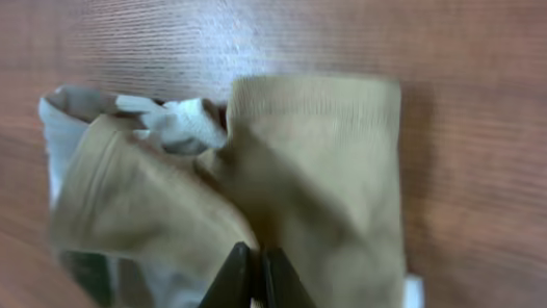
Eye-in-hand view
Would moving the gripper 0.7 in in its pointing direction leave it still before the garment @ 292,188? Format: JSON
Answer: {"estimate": true}
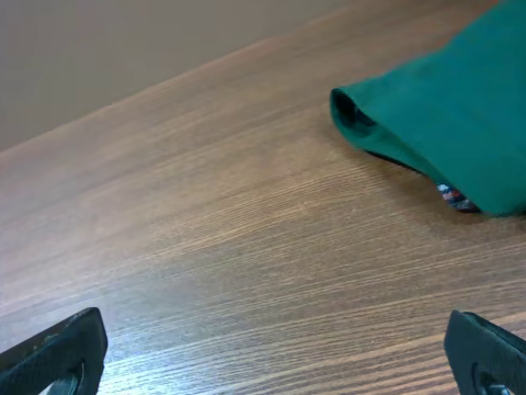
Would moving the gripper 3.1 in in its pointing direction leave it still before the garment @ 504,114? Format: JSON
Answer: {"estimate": true}
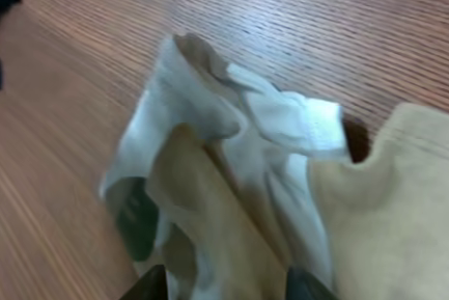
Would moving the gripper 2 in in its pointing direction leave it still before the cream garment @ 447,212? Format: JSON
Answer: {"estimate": false}
